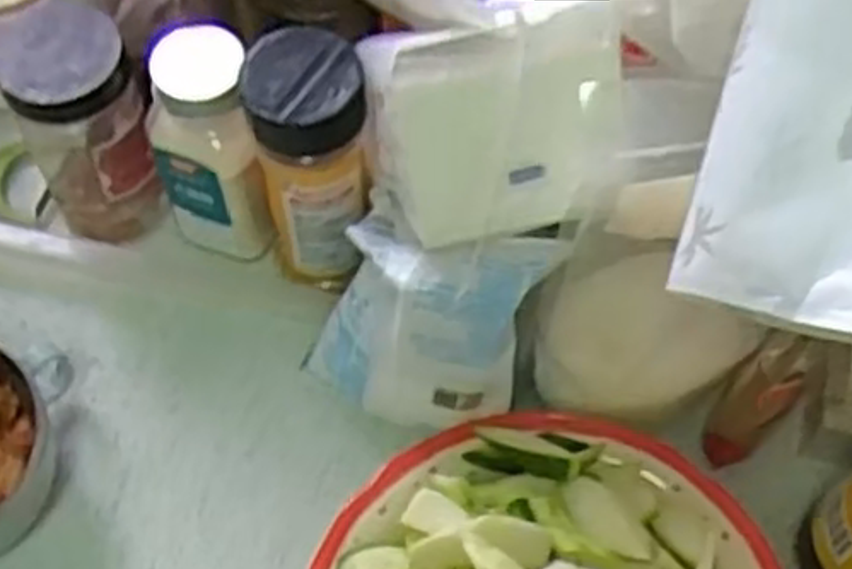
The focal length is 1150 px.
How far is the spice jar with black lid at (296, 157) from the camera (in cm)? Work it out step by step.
Opposite edges: (299, 25), (310, 284)
Physical size ≈ 12.2 cm
Apparent size = √((310 - 299)² + (284 - 25)²) = 259 px
Depth = focal length · physical size / apparent size = 1150 · 12.2 / 259 = 54.2 cm
